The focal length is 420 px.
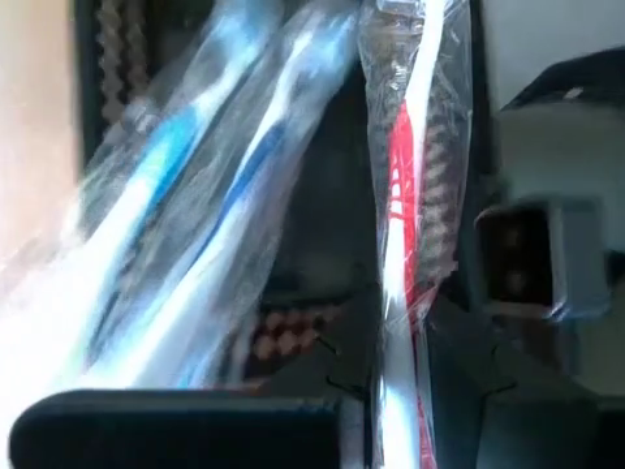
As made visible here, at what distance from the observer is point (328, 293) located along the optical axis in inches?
6.59

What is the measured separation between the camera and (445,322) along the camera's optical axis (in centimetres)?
8.0

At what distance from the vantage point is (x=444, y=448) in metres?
0.077

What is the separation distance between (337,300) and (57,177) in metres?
0.109

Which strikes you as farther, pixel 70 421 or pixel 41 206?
pixel 41 206

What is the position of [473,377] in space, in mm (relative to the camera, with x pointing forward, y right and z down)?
(61, 24, 21)

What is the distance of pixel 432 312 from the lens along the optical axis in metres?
0.086

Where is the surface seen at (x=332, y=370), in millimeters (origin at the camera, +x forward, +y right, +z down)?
(64, 3, 21)

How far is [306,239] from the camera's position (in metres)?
0.168

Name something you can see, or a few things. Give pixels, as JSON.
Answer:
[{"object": "red toothbrush", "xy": [409, 196]}]

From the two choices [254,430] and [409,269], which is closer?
[254,430]

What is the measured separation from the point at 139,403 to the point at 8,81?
6.32 inches

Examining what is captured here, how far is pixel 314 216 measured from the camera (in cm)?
17.0

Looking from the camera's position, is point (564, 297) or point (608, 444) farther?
point (564, 297)

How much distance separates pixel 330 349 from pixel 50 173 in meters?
0.131

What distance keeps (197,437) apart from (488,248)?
0.522 feet

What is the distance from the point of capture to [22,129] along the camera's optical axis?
0.154 metres

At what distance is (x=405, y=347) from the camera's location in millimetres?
100
